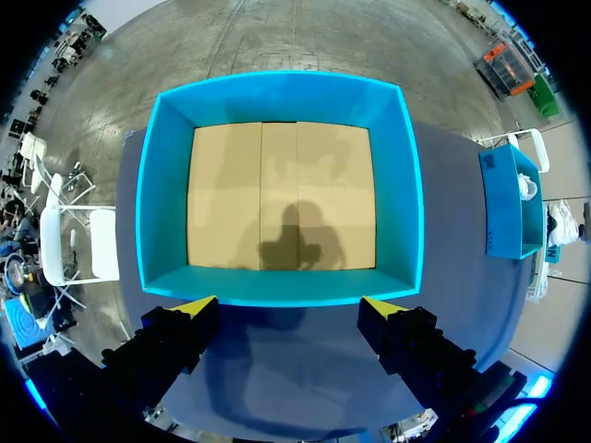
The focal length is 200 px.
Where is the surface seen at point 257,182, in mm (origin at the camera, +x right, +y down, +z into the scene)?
(-63, -77, 335)

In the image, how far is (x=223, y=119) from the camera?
1.030 ft

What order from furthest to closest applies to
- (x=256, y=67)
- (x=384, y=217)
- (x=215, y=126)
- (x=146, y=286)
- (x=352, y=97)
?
(x=256, y=67) > (x=215, y=126) > (x=384, y=217) > (x=352, y=97) > (x=146, y=286)

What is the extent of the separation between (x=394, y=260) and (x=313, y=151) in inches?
9.18

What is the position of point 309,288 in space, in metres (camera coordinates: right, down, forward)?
(0.022, 0.081, 0.242)

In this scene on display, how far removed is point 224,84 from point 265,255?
28.7 centimetres

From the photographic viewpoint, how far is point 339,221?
13.32 inches

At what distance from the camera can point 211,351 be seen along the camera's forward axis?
0.34 m

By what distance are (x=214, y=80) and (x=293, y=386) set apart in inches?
23.87

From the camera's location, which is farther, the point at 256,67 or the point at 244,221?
the point at 256,67

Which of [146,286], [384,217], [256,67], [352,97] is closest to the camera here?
[146,286]

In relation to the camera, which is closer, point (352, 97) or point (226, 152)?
point (352, 97)

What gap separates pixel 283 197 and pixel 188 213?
183mm

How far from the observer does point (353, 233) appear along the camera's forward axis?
33.9 cm

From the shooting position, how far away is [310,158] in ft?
1.10

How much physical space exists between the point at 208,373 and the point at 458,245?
2.249 ft

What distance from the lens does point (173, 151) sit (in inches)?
10.57

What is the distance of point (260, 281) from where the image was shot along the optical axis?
0.886ft

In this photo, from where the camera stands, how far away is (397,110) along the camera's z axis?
218mm

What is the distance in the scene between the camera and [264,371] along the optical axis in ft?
1.12

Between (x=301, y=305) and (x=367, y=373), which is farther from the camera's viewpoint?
(x=367, y=373)

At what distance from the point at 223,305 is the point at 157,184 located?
0.821ft

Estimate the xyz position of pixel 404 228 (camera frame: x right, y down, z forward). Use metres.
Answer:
(0.157, 0.003, 0.241)
